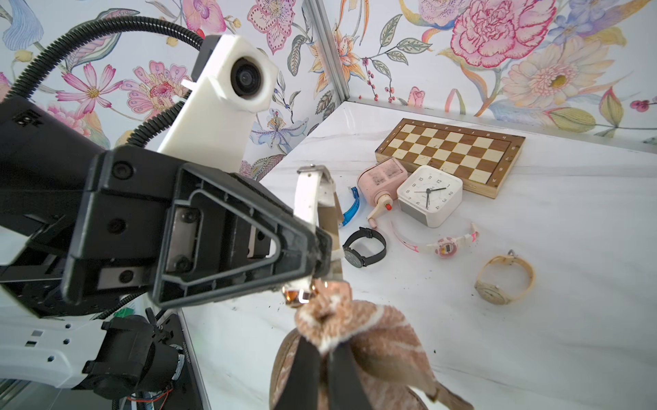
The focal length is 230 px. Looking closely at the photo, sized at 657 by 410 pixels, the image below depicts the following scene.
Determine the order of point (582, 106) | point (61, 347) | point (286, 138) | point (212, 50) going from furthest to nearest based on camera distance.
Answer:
point (286, 138) → point (582, 106) → point (61, 347) → point (212, 50)

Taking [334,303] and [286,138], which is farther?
[286,138]

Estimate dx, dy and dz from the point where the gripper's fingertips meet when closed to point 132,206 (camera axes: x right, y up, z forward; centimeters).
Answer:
(-8.0, 4.7, 0.2)

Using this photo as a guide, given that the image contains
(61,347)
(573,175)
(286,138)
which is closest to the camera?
(61,347)

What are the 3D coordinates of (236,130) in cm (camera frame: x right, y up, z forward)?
(-5.0, 3.7, 13.7)

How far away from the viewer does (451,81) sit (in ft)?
1.771

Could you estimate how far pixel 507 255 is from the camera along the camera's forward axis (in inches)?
12.85

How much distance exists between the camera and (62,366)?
0.283 metres

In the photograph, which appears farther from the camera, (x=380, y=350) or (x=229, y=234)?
(x=229, y=234)

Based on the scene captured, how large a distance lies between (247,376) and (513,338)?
37.6cm

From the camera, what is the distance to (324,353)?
72mm

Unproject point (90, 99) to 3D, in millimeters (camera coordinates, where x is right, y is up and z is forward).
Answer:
(-471, 184, 469)

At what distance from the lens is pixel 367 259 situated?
1.269 ft

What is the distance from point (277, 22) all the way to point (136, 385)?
785 mm

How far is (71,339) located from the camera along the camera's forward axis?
300 millimetres

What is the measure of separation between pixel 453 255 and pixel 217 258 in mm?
362

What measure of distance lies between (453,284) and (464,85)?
42.7cm

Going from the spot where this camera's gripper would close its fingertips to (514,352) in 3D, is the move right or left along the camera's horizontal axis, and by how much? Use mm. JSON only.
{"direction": "right", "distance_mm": 227}

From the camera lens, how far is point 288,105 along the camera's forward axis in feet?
2.452

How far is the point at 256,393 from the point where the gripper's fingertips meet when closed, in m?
0.352

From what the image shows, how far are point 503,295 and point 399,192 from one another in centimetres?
20.3

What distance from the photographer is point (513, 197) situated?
37.8 centimetres

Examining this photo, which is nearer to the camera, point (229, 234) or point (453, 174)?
point (229, 234)

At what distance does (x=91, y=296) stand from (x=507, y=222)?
46.7cm

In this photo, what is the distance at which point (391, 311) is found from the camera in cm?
8.6

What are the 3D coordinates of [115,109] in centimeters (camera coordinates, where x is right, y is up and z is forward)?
(-44.5, 17.6, 49.6)

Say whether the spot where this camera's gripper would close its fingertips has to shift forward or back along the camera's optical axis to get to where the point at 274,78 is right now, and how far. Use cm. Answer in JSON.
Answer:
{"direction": "forward", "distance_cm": 3.9}
